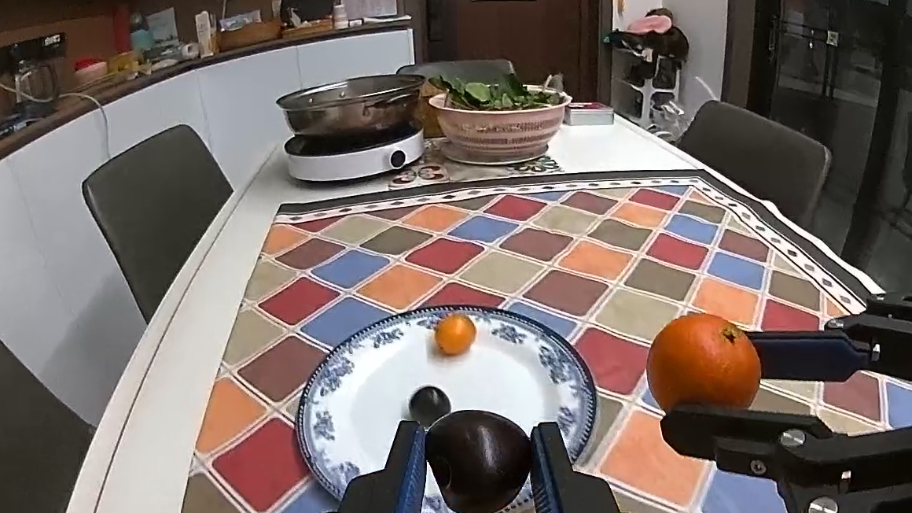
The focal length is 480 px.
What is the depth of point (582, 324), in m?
0.429
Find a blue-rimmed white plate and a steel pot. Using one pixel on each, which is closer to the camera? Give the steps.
Blue-rimmed white plate: pixel (520, 370), depth: about 37.9 cm
Steel pot: pixel (362, 104), depth: about 67.4 cm
Depths: 37.9 < 67.4
Answer: blue-rimmed white plate
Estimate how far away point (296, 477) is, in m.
0.303
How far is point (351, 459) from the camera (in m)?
0.306
